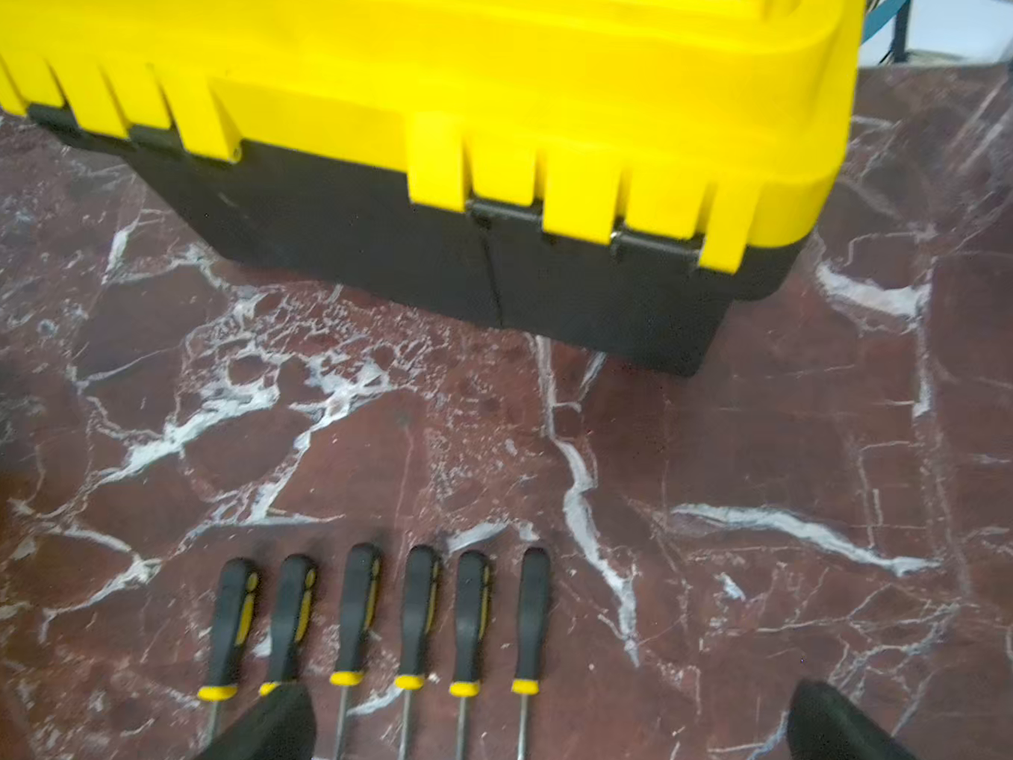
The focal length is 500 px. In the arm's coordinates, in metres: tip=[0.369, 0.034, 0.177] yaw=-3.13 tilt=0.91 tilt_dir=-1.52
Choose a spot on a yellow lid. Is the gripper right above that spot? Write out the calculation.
Yellow lid: pixel (653, 103)
Where the gripper would land: (567, 691)
Error right in the image: about 0.030 m
Error up in the image: about 0.149 m
Image right, in the arm's axes = (cos(yaw), sin(yaw)) = (cos(-3.13), sin(-3.13)) = (-1.000, -0.012)
Image up, in the arm's axes = (-sin(yaw), cos(yaw)) = (0.012, -1.000)
Move = error right * image right + error up * image up = 0.030 * (-1.000, -0.012) + 0.149 * (0.012, -1.000) = (-0.028, -0.149) m
New position = tip + move = (0.369, 0.034) + (-0.028, -0.149) = (0.341, -0.115) m
Distance to move = sqrt((-0.028)^2 + (-0.149)^2) = 0.152 m
Lined up (within 0.02 m)? 0.152 >= 0.02, so no
